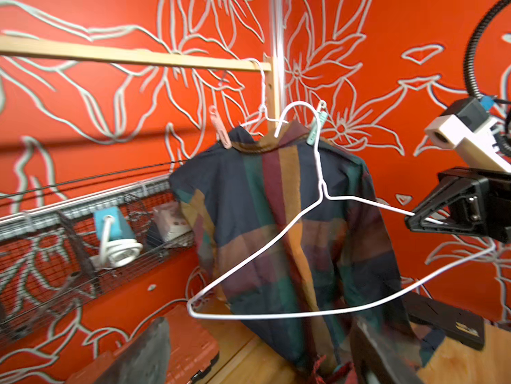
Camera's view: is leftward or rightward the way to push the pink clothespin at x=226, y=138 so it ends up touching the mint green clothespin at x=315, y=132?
rightward
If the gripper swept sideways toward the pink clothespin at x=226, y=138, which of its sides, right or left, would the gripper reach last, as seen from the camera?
left
